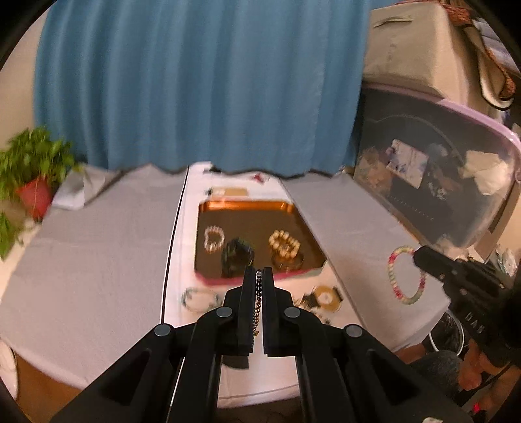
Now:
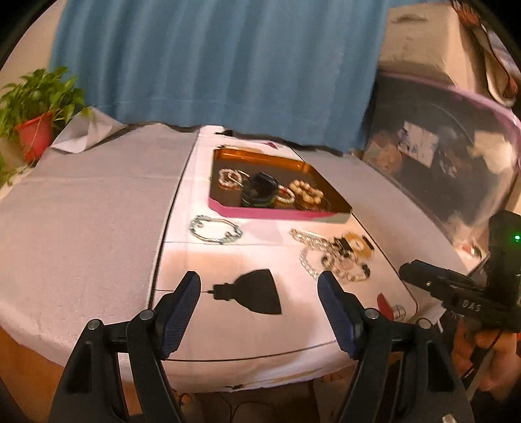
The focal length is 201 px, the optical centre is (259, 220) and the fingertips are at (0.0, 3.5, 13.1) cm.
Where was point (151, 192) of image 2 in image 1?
[147, 262]
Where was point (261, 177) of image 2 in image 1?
[239, 243]
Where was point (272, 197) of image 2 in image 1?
[249, 262]
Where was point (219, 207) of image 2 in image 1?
[203, 279]
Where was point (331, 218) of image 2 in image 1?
[303, 275]
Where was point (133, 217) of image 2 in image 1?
[135, 293]
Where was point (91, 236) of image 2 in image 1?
[105, 310]
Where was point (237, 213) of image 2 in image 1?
[219, 283]
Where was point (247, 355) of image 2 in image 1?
[223, 395]
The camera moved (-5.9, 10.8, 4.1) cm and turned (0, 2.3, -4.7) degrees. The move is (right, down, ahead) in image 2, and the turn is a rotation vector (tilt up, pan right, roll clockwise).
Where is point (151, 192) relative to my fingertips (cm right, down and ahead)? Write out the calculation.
In image 1: (147, 262)
Lens distortion: too large to triangulate
Depth by eye ≈ 28.8 cm
Right of the camera ≈ -17.4 cm
Down from the camera ≈ -4.6 cm
Offset = (right, down, depth) - fingertips = (-17.4, -4.6, 28.8) - (0.0, 3.5, 13.1) = (-17.4, -8.1, 15.7) cm
Would closing now pinch that exact spot? no
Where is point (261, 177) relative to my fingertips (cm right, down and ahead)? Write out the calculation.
In image 1: (239, 243)
Lens distortion: small
Without the rotation = (239, 243) rotated by (0, -2.3, 4.7) degrees = (229, 241)
Parallax in y = 241 - 177 = 64 px
Pixels from centre = 241 - 220 = 21 px
Depth = (focal length · move down - pixels from centre · move ahead) / parallax = (201 · 10.8 - 21 · 4.1) / 64 = (2170.8 - 86.1) / 64 = 2084.7 / 64 = 32.6 cm
Right of the camera ≈ 0.5 cm
Down from the camera ≈ -7.2 cm
Offset = (right, down, depth) - fingertips = (0.5, -7.2, 32.6) - (0.0, 3.5, 13.1) = (0.5, -10.7, 19.5) cm
Would closing now pinch that exact spot? no
